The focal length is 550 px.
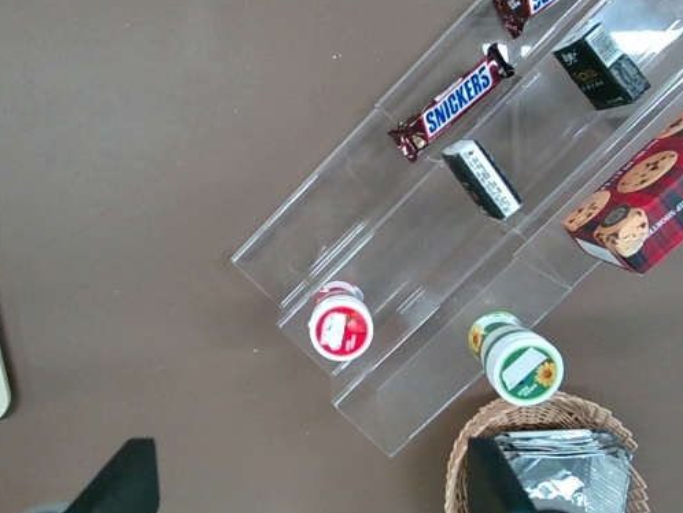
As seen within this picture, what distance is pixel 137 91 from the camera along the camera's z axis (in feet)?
1.891

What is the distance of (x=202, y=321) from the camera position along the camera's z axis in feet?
2.034

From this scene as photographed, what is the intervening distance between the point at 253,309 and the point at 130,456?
495 mm

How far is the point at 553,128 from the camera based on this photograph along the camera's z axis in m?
0.585

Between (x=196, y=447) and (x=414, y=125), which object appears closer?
(x=414, y=125)

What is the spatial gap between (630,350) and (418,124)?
373 mm

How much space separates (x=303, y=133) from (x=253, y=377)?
0.283m

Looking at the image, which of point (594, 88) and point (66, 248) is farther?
point (66, 248)

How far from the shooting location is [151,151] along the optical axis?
0.587 meters

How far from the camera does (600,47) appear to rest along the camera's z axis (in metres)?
0.431

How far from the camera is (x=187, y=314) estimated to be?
61.9cm

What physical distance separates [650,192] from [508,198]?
0.107 meters

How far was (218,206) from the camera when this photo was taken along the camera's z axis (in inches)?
23.59

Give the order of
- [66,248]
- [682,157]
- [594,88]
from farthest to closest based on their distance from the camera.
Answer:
[66,248]
[594,88]
[682,157]

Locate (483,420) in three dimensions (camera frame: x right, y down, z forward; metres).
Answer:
(0.160, 0.185, 0.611)

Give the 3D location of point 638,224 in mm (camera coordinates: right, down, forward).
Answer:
(192, -21, 350)

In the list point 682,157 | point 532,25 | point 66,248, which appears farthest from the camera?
point 66,248

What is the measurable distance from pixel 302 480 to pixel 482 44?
532 millimetres

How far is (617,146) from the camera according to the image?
47.1 centimetres

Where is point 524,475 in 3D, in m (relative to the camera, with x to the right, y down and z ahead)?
(0.193, 0.230, 0.573)

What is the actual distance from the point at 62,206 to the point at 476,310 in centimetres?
44.9

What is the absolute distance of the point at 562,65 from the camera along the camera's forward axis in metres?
0.498
